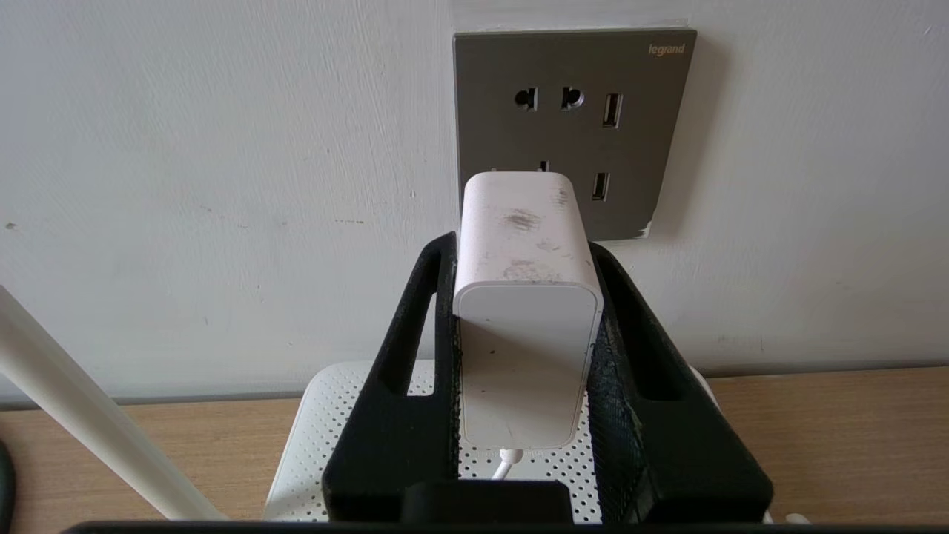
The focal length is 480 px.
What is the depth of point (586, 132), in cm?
18.5
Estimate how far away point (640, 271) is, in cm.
23.9
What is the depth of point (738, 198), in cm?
21.6
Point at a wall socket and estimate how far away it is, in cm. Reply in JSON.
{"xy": [568, 95], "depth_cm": 17.8}
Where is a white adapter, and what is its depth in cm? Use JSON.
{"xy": [528, 297], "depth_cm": 9.6}
